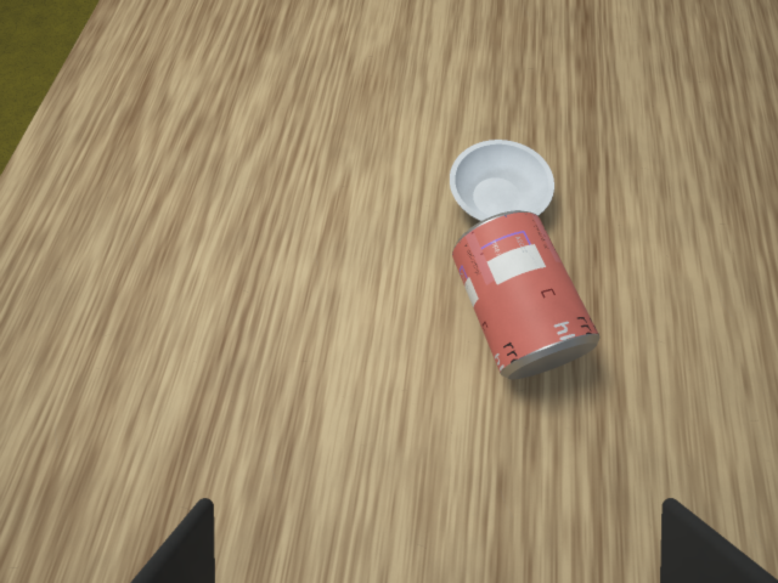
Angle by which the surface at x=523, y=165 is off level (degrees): 52°
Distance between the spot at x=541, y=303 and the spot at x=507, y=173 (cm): 17.1 cm
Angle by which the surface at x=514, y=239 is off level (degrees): 1°
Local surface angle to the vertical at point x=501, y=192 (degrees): 90°
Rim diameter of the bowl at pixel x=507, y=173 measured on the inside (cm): 8.1 cm
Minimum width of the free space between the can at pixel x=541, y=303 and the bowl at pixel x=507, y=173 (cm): 0.8 cm
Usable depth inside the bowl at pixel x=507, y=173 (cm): 2.5 cm
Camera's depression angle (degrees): 66°
